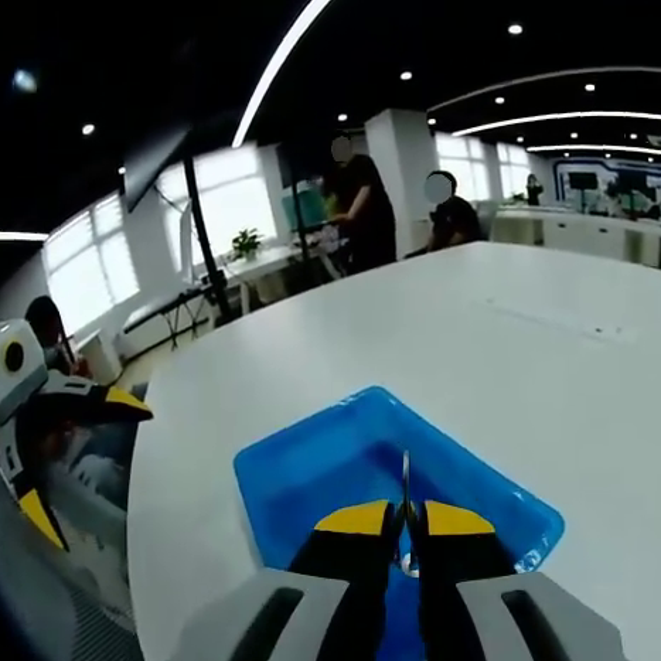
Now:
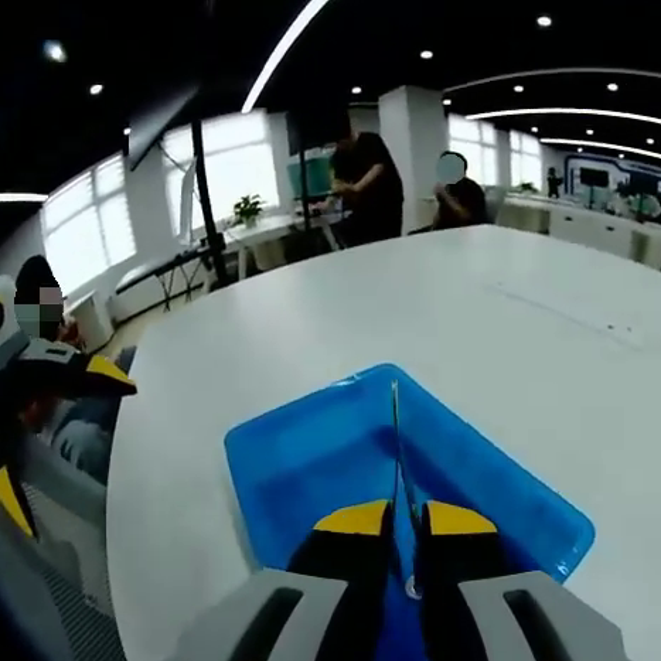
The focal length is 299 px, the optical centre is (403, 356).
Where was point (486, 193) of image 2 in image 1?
[477, 209]
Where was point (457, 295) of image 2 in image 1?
[449, 315]
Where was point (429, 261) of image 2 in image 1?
[422, 283]
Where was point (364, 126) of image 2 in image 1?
[356, 150]
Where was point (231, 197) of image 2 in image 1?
[229, 233]
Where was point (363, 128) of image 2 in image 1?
[356, 151]
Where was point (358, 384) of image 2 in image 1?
[352, 405]
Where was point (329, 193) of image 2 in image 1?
[324, 222]
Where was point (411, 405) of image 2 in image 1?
[399, 423]
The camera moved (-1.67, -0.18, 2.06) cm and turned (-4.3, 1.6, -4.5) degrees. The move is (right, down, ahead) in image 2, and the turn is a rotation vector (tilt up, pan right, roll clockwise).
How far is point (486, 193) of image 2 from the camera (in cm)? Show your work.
In image 1: (477, 209)
Lens distortion: too large to triangulate
Depth ≈ 200.2 cm
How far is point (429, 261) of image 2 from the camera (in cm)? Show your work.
In image 1: (422, 283)
Lens distortion: small
With the camera's turn undone = (422, 283) rotated by (4.3, -1.6, 4.5) degrees = (421, 260)
Disparity in x = 421 - 429 = -8 px, too small to triangulate
Depth ≈ 62.3 cm
